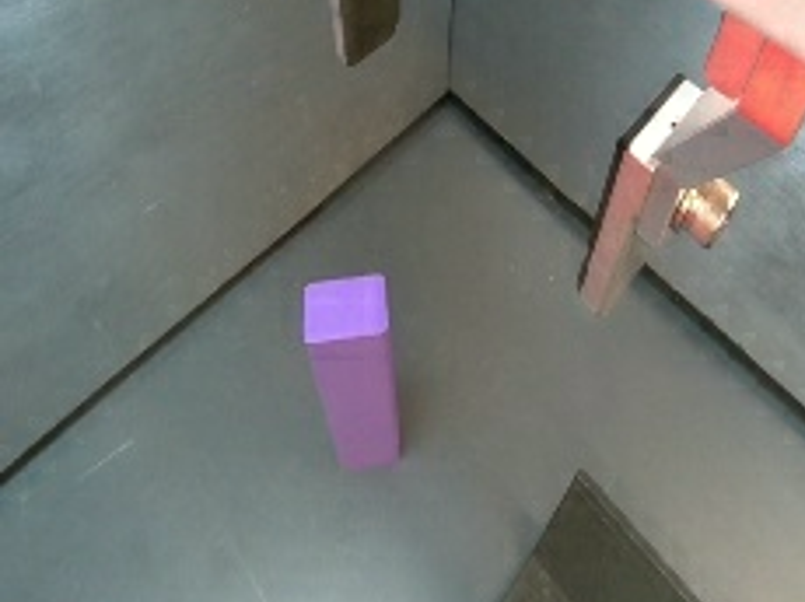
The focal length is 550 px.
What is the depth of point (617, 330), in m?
0.328
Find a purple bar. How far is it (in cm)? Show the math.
Location: (348, 320)
Opposite edges: (316, 376), (393, 369)
Span in pixels = √((393 - 316)² + (376 - 369)²) = 77 px
True span ≈ 3.1 cm
Depth = focal length · true span / span in pixels = 550 · 3.1 / 77 = 22.1 cm
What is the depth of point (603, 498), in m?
0.245
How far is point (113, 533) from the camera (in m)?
0.272
